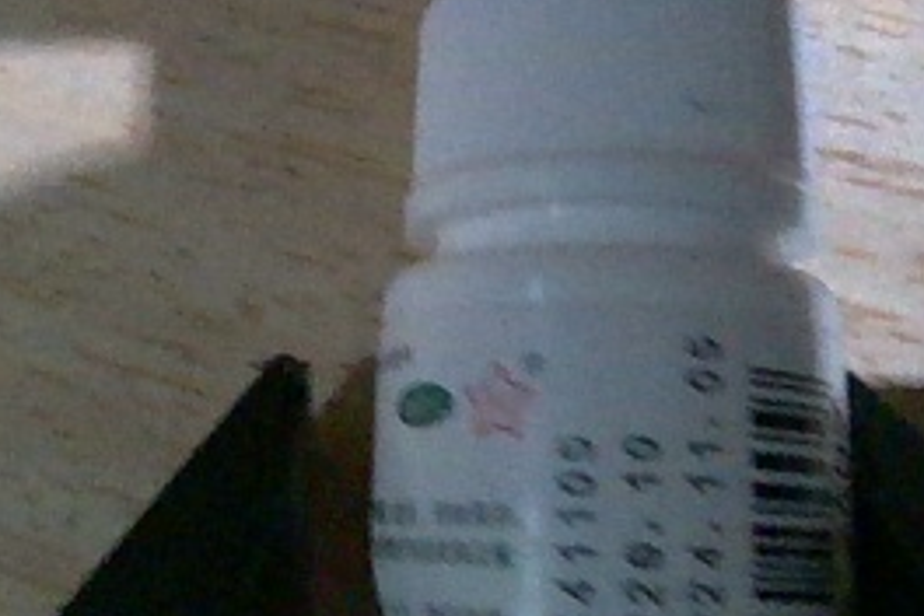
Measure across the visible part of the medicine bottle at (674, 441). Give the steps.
True size ≈ 2.9 cm
Endpoints: (375, 445), (844, 439)
Size in the image = sqrt((844 - 375)^2 + (445 - 439)^2) = 469 px
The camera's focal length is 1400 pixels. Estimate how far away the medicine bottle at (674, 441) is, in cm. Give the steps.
Distance = focal length * true size / size in the image = 1400 * 2.9 / 469 = 8.7 cm
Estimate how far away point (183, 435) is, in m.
0.10
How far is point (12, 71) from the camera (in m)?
0.11
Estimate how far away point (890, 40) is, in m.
0.11
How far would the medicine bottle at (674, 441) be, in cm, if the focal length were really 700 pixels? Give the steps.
Distance = focal length * true size / size in the image = 700 * 2.9 / 469 = 4.3 cm
